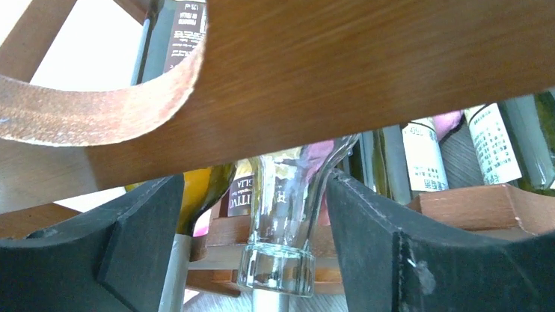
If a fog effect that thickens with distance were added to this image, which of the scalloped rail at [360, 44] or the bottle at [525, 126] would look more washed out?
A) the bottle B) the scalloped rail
A)
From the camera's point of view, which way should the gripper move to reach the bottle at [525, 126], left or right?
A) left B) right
B)
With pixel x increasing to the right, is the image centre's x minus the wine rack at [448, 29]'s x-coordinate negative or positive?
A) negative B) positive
A)
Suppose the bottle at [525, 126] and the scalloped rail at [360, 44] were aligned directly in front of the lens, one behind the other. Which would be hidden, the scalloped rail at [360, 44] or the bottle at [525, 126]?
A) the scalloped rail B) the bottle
B)
